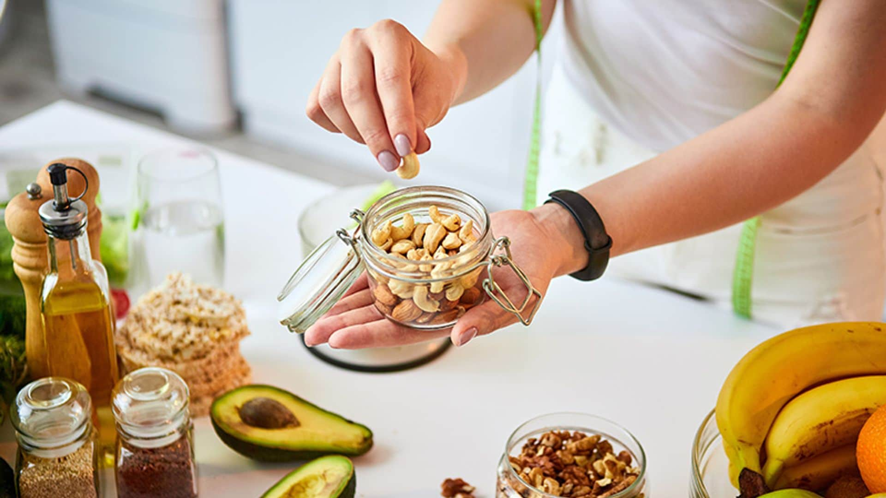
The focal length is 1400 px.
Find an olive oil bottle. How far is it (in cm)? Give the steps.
Pixel: (77, 306)
Opposite edges: (53, 166), (104, 464)
Span in the image = sqrt((104 - 53)**2 + (464 - 166)**2) = 302 px
Real span ~ 21.0 cm
Depth = focal length * real span / span in the image = 1400 * 21.0 / 302 = 97.4 cm
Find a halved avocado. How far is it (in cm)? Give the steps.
Pixel: (284, 425)
Opposite edges: (209, 411), (370, 443)
Span in the image = sqrt((370 - 209)**2 + (443 - 411)**2) = 164 px
Real span ~ 12.3 cm
Depth = focal length * real span / span in the image = 1400 * 12.3 / 164 = 105.0 cm
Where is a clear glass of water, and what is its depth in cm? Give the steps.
Pixel: (180, 217)
Opposite edges: (176, 148), (182, 272)
Span in the image = sqrt((182 - 176)**2 + (272 - 148)**2) = 124 px
Real span ~ 10.8 cm
Depth = focal length * real span / span in the image = 1400 * 10.8 / 124 = 121.9 cm
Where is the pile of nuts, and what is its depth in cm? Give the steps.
Pixel: (572, 466)
Opposite edges: (509, 459), (638, 470)
Span in the image = sqrt((638 - 509)**2 + (470 - 459)**2) = 129 px
Real span ~ 9.0 cm
Depth = focal length * real span / span in the image = 1400 * 9.0 / 129 = 97.7 cm
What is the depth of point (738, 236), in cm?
129.5
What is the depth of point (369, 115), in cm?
93.5
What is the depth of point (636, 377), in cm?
114.9
